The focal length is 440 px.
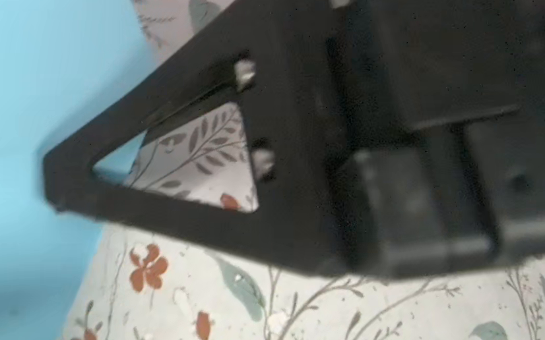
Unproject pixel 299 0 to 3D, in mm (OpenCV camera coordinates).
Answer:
(5, -37, 107)

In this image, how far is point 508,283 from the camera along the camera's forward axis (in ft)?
0.974

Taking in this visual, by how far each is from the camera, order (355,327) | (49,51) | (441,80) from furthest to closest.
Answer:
(355,327) > (49,51) > (441,80)

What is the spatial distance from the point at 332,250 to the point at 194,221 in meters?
0.031

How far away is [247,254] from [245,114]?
0.099 feet

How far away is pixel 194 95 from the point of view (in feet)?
0.392

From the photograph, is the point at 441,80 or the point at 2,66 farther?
the point at 2,66

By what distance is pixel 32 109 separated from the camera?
0.122 meters

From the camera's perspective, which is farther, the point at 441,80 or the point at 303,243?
the point at 303,243

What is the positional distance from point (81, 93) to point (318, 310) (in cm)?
13.4

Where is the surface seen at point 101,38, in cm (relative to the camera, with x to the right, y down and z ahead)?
(-5.7, -4.2, 13.8)

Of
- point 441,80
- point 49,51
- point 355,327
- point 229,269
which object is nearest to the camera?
point 441,80

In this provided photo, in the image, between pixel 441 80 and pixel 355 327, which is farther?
pixel 355 327

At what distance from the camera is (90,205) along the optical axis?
115 mm

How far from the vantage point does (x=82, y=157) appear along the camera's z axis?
11.7cm

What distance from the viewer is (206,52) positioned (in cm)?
11.1

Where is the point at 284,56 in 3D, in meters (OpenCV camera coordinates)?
(0.002, -0.024, 0.104)

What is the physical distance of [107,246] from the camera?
15.7 cm

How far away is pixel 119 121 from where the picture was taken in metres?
0.117

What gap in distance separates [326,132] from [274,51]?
0.021 m

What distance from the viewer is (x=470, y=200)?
0.257 feet

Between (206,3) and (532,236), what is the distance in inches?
7.38
